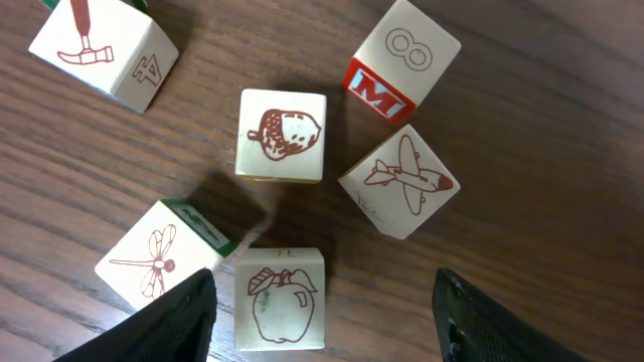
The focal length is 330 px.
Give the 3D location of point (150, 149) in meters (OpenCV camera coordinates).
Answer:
(-0.071, -0.013, 0.137)

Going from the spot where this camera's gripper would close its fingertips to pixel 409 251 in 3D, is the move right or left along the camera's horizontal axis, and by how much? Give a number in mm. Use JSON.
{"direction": "right", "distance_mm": 40}

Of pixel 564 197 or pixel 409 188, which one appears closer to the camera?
pixel 409 188

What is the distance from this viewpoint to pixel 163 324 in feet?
0.203

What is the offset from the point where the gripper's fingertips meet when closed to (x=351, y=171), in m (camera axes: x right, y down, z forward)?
(0.012, -0.038, 0.020)

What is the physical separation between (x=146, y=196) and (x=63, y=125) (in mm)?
45

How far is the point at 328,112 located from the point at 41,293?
0.138 meters

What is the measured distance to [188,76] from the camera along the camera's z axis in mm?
140

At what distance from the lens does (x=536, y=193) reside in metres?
0.152

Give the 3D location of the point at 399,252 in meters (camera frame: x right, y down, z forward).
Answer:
(0.036, 0.032, 0.144)

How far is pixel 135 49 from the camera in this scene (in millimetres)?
110

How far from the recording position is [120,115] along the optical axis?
5.39 inches

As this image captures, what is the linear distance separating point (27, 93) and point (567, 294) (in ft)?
0.828

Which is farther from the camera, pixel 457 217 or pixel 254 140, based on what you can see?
pixel 457 217

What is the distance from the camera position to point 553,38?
0.158 metres

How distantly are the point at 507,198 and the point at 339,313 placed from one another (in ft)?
0.305

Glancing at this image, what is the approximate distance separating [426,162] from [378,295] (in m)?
0.063

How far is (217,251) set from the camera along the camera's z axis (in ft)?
0.364

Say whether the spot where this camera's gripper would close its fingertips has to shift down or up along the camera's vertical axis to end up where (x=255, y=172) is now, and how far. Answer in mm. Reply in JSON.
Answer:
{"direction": "up", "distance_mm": 37}

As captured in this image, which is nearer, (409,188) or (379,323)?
(409,188)

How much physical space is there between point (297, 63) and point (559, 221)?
0.142m

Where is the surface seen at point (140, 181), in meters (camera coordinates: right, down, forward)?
(-0.075, 0.001, 0.136)

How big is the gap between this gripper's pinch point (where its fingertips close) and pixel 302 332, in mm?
22

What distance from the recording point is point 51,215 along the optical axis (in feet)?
0.431

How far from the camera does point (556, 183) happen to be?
153mm
